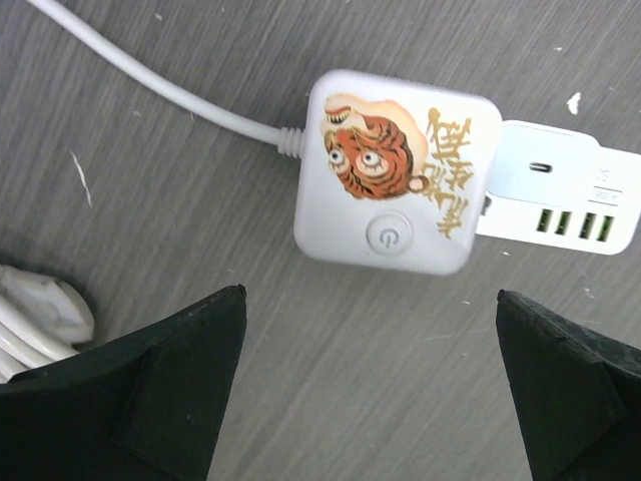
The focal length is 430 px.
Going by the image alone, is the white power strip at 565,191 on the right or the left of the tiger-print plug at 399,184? right
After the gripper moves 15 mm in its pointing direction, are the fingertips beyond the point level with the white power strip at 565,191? nope
